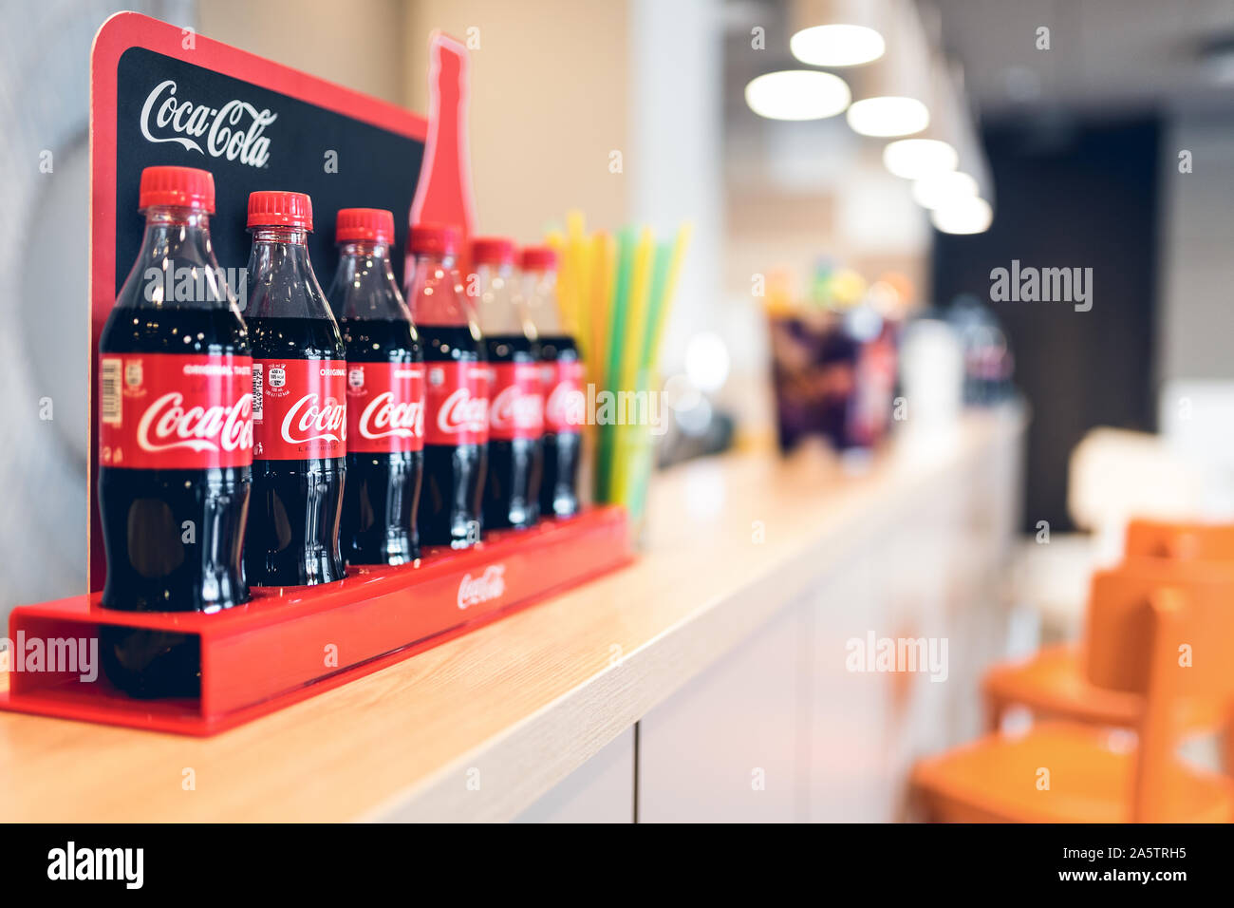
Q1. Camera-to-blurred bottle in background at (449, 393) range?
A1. 87.5 centimetres

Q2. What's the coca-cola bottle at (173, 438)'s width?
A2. 7.0 centimetres

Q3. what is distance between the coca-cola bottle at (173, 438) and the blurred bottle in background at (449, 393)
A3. 19.3 centimetres

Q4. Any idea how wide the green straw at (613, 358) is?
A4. 0.7 centimetres

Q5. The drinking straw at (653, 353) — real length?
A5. 20.8 centimetres

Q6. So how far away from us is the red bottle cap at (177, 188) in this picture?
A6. 73.3 centimetres

